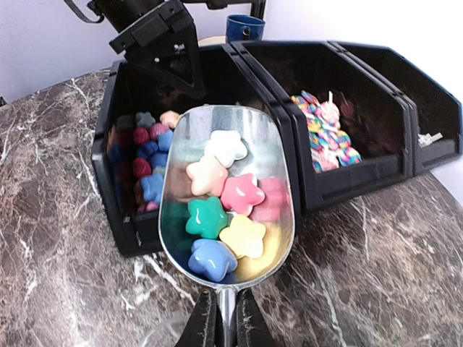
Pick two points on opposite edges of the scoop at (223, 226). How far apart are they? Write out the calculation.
Physical size: about 5.7 cm
Opposite edges: (159, 226), (294, 226)
Apparent size = 294 - 159 = 135 px
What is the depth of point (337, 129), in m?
0.25
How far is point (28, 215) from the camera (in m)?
0.24
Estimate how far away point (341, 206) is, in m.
0.29
